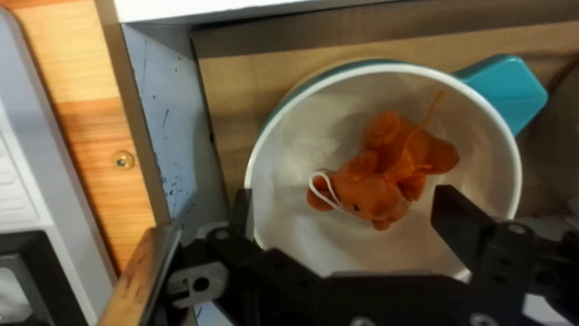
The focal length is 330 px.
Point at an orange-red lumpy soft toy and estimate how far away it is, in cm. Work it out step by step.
Position in the image: (381, 179)
Edges: (363, 135), (420, 194)
Size in the image = sqrt((420 - 363)^2 + (194 - 135)^2) = 82 px
True size ≈ 4.4 cm
Depth = focal length * true size / size in the image = 330 * 4.4 / 82 = 17.7 cm
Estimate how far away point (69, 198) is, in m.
0.126
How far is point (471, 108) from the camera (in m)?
0.151
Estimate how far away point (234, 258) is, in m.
0.099
